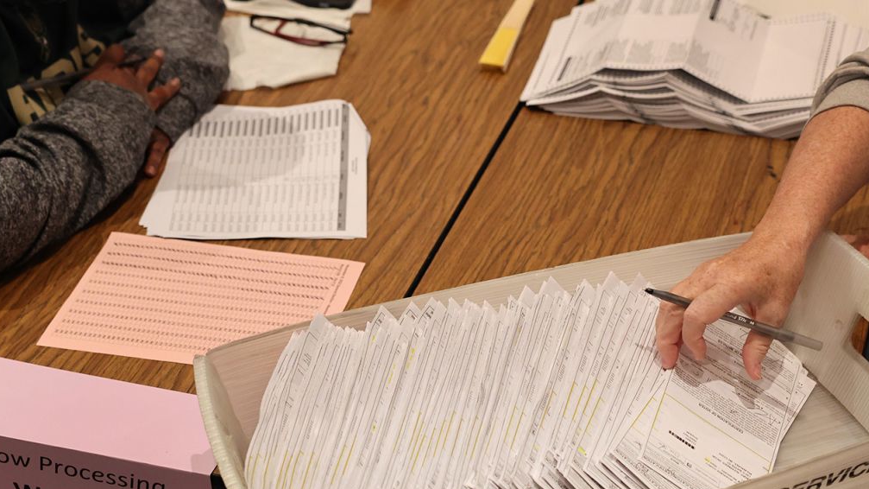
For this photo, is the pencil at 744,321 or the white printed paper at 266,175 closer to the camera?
The pencil.
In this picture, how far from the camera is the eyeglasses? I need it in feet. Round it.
~6 feet.
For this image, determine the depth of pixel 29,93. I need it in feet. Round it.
~5 feet.
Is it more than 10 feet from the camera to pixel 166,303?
No.
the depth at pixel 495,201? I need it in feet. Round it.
~5 feet.
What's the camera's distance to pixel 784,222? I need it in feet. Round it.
~4 feet.
